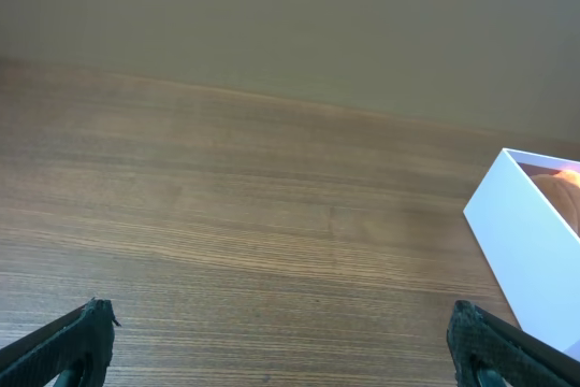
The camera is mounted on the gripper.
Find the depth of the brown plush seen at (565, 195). It's about 31.5 centimeters away.
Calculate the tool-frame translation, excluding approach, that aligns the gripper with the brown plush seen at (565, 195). Move 25.8 centimeters to the right and 6.7 centimeters down.
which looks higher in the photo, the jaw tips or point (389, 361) The jaw tips are higher in the photo.
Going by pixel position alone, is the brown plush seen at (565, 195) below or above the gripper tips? In the photo, the brown plush seen at (565, 195) is above the gripper tips.
